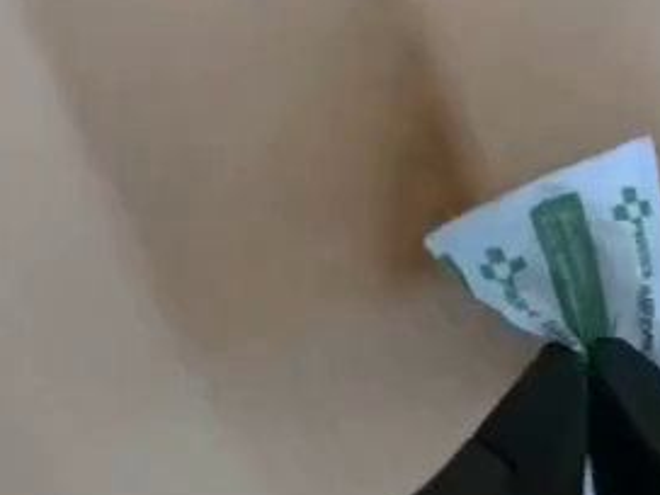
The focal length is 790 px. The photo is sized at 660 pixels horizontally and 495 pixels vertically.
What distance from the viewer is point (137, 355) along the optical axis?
126mm

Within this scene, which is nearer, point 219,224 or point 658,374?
point 658,374

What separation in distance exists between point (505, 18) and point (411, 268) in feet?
0.123

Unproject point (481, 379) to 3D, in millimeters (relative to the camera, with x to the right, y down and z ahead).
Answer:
(23, 20, 117)

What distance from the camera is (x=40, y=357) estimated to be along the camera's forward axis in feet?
0.424

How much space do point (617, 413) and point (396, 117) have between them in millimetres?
51

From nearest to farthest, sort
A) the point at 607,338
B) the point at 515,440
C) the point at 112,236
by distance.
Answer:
the point at 515,440, the point at 607,338, the point at 112,236

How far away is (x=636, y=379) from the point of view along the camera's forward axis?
8.4 cm

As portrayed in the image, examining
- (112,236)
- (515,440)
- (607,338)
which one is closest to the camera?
(515,440)

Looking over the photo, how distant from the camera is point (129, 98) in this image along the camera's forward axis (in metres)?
0.116

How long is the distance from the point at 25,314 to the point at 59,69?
0.120ft

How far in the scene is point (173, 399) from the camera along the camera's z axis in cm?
12.7

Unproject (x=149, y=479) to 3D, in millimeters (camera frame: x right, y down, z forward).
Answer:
(-27, 36, 132)

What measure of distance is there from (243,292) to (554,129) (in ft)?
0.167

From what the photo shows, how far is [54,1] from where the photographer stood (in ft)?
0.375

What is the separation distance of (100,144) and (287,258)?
0.030 m

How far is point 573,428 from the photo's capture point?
0.074 m

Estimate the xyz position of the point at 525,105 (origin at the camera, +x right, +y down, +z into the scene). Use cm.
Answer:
(2.7, -2.0, 10.6)

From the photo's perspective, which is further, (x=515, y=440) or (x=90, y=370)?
(x=90, y=370)

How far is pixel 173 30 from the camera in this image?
0.369 feet

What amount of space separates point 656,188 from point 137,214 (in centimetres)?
7.3

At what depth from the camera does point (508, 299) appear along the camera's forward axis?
0.107 metres
